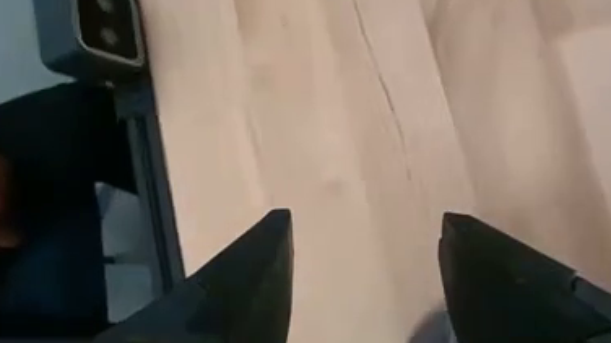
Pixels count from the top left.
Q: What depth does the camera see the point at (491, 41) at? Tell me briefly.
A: Close to 23 cm.
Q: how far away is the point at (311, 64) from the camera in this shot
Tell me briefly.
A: Roughly 26 cm.
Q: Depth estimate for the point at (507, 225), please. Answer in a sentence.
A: That's 23 cm.
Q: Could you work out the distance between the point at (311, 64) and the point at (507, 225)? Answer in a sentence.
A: That's roughly 12 cm.
